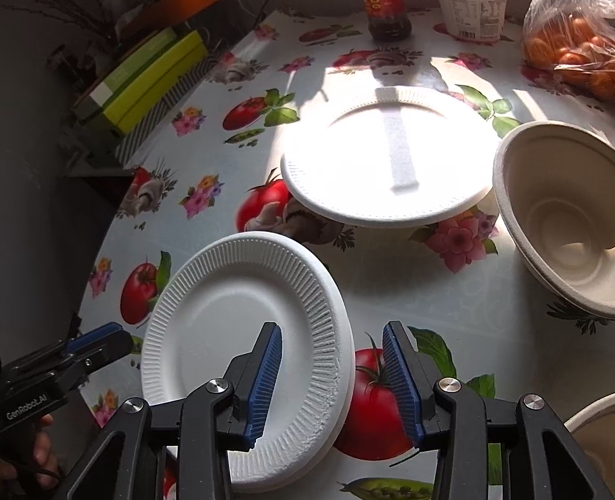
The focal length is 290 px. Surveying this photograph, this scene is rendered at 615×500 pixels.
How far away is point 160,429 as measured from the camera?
0.206 feet

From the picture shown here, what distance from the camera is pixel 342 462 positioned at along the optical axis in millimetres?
133

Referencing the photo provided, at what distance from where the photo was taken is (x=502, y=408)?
5.9cm

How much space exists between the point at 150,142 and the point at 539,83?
600mm

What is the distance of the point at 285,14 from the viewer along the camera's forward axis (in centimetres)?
47.1

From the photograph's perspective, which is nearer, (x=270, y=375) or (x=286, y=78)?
(x=270, y=375)

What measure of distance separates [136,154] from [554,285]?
59.1 centimetres

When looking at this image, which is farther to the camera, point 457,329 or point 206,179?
point 206,179

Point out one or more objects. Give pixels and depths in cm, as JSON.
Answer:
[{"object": "ribbed white plate", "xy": [236, 340], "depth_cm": 19.0}, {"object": "smooth plate", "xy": [387, 160], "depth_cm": 21.8}]

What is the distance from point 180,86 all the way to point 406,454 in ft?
2.180

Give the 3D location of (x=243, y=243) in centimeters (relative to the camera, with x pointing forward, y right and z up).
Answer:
(20.2, -4.5, 0.5)

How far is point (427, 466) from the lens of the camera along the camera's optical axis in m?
0.115

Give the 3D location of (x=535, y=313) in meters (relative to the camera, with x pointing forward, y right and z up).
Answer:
(0.131, 0.135, -0.038)

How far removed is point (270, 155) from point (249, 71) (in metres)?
0.258

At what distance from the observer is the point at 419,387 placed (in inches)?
2.78

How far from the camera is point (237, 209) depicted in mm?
259

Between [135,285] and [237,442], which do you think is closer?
[237,442]

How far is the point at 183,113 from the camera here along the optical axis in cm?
38.2
